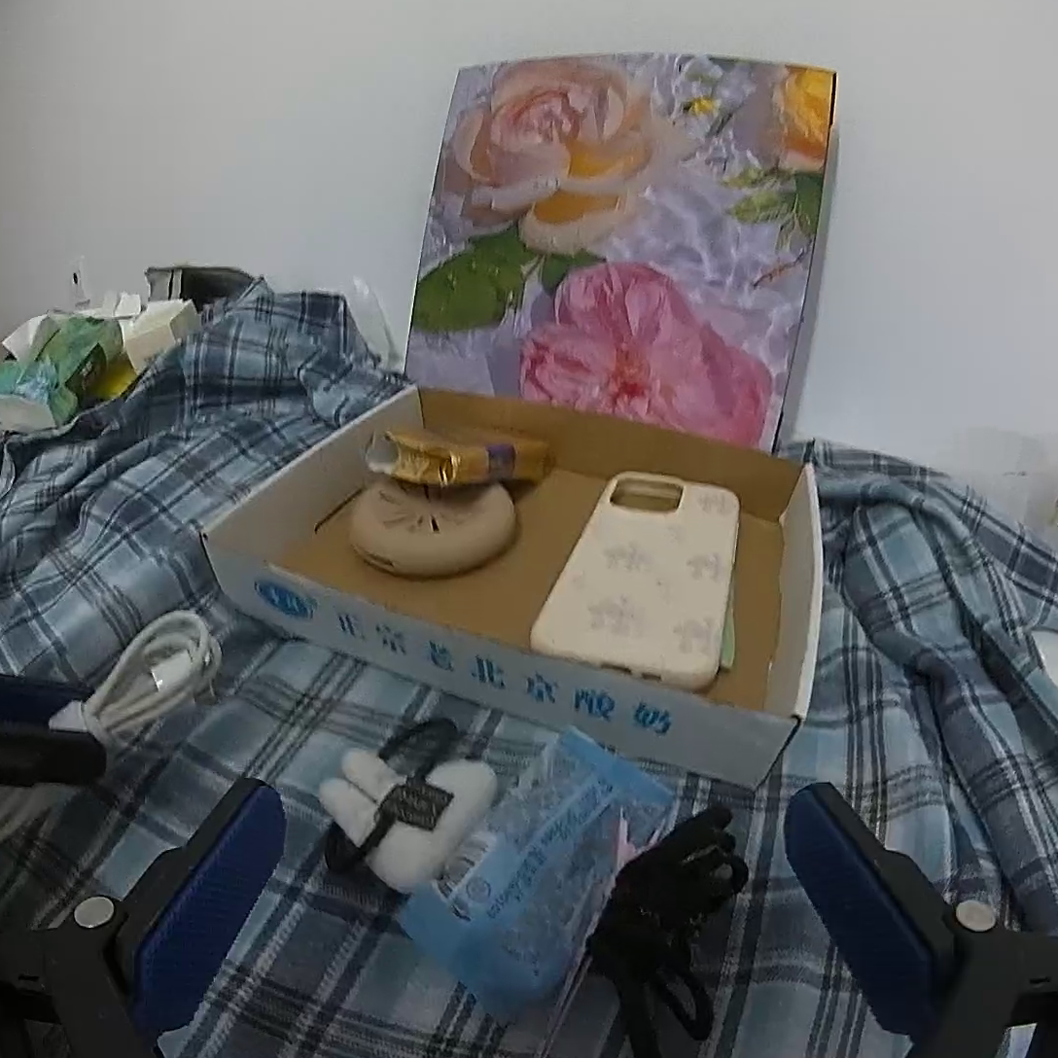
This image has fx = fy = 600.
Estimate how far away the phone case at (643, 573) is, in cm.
26.1
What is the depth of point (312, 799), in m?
0.18
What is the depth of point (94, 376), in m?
0.42
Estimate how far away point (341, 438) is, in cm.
29.8
